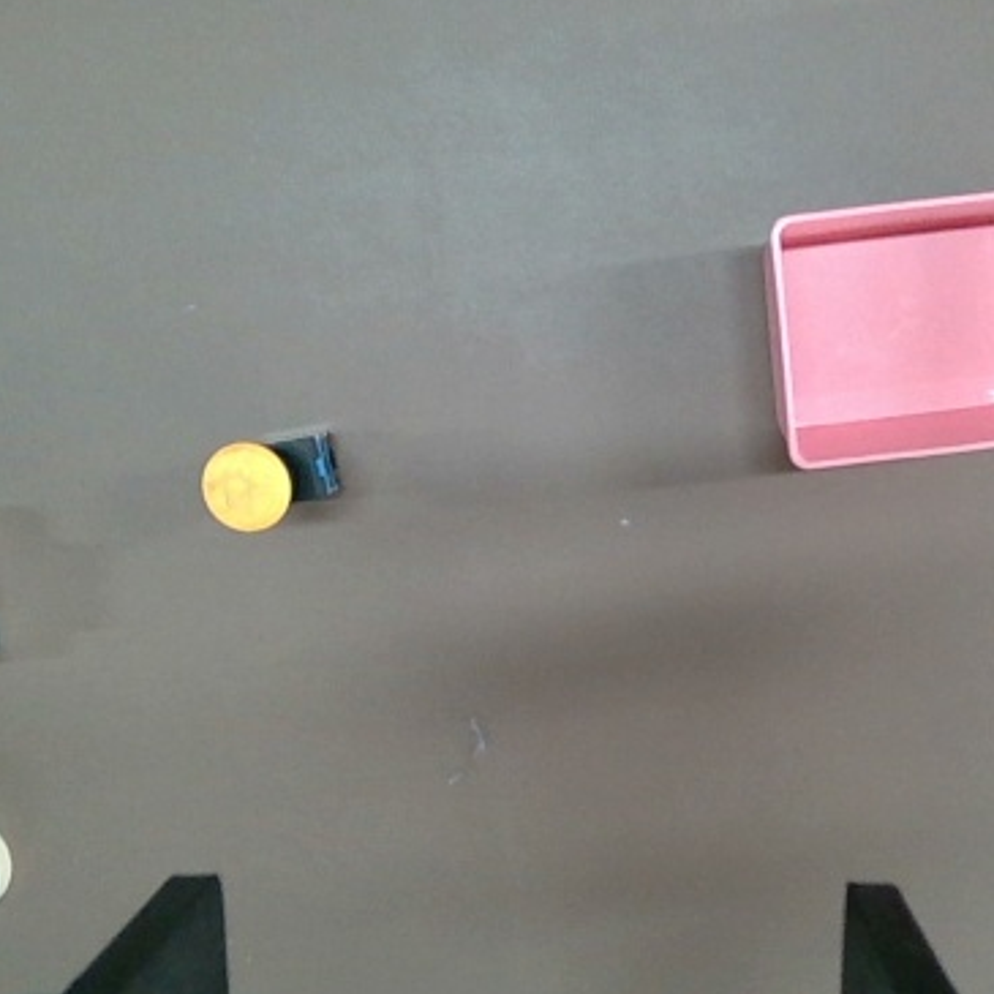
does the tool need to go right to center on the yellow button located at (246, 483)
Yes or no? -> no
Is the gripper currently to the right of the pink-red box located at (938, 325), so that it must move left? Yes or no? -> no
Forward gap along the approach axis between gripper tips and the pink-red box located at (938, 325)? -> 37.3 centimetres
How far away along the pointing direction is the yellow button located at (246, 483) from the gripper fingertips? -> 29.6 centimetres
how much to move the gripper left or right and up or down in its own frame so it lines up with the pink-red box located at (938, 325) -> 17.5 centimetres to the right, 11.7 centimetres up
